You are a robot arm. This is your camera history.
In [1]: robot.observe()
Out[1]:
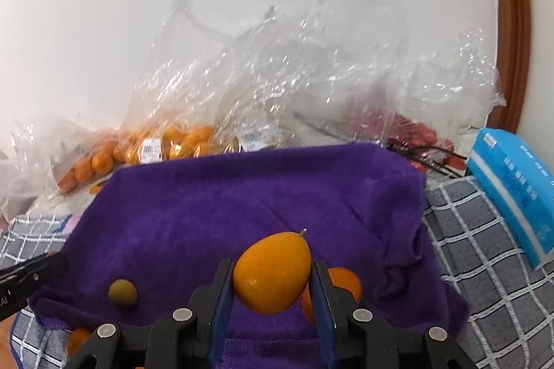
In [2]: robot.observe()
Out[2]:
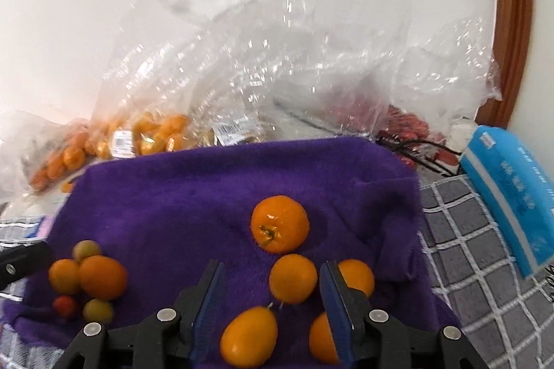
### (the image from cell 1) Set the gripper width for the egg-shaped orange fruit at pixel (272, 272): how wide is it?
~4 cm

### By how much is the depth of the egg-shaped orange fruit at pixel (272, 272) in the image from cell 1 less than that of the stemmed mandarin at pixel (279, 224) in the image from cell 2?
8 cm

